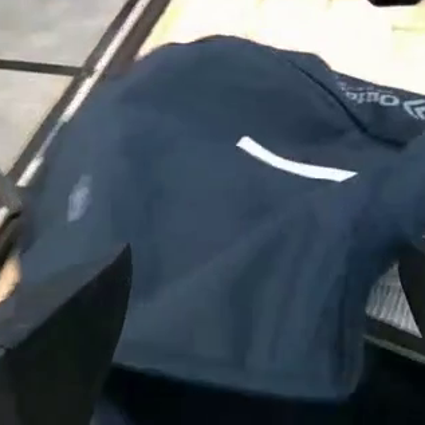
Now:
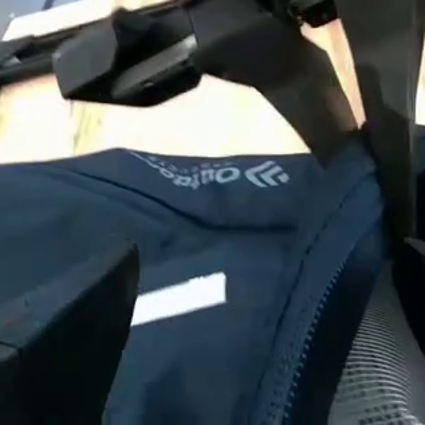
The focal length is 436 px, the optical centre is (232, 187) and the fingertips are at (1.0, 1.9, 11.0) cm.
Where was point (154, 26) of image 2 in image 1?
out of view
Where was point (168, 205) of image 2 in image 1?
[346, 104]
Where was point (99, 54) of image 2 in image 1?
out of view
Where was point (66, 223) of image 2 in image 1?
[271, 96]
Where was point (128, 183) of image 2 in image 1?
[320, 78]
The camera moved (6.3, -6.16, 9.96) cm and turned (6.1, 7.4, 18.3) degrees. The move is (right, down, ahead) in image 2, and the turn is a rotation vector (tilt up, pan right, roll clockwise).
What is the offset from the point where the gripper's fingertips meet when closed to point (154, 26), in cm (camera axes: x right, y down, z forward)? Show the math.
In image 1: out of view, so can't triangulate
Depth by eye ≈ 15.5 cm
Right of the camera = (x − centre x) × depth ÷ focal length = (154 − 232) × 15.5 ÷ 436 = -2.8 cm
Down from the camera = (y − centre y) × depth ÷ focal length = (26 − 187) × 15.5 ÷ 436 = -5.7 cm
Offset = (right, down, depth) − fingertips = (-2.8, -5.7, 15.5) − (1.0, 1.9, 11.0) = (-3.8, -7.6, 4.5) cm
Would closing now pinch that exact spot? no
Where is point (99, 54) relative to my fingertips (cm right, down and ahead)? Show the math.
In image 1: out of view, so can't triangulate
Depth by eye ≈ 14.3 cm
Right of the camera = (x − centre x) × depth ÷ focal length = (99 − 232) × 14.3 ÷ 436 = -4.4 cm
Down from the camera = (y − centre y) × depth ÷ focal length = (54 − 187) × 14.3 ÷ 436 = -4.4 cm
Offset = (right, down, depth) − fingertips = (-4.4, -4.4, 14.3) − (1.0, 1.9, 11.0) = (-5.4, -6.3, 3.3) cm
Would closing now pinch that exact spot? no
